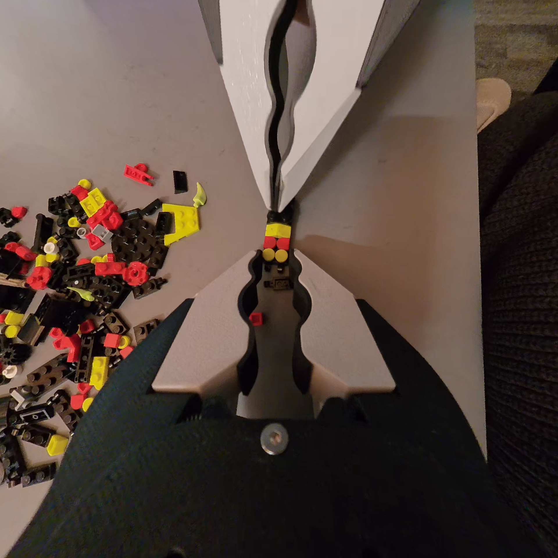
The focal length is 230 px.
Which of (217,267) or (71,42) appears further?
(71,42)

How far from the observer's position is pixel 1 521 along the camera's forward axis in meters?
0.132

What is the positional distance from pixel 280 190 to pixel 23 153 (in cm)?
22.0

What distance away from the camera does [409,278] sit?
0.146 metres

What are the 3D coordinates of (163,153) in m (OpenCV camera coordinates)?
(-0.088, -0.095, 0.178)

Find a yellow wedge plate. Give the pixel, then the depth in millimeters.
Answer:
[181,223], 160 millimeters

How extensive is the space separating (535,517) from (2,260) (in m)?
0.320

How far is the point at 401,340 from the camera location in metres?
0.078

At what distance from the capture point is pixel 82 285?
0.155 m

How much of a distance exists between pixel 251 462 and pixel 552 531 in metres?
0.135

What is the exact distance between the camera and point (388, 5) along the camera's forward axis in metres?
0.077

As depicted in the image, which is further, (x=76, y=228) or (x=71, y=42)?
(x=71, y=42)

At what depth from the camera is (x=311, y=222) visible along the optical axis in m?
0.158

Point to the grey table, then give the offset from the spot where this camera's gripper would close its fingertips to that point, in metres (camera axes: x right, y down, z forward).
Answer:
[377, 211], offset (0.066, -0.031, 0.004)

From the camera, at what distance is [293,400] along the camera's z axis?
0.445ft

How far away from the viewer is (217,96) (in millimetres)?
185

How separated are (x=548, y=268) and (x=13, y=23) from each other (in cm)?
45.0

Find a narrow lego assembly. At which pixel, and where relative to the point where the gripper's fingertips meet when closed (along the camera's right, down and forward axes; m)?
[277,239], offset (-0.001, -0.011, -0.003)

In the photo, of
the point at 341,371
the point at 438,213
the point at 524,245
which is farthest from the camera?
the point at 438,213

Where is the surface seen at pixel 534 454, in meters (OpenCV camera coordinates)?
(0.108, 0.074, 0.098)
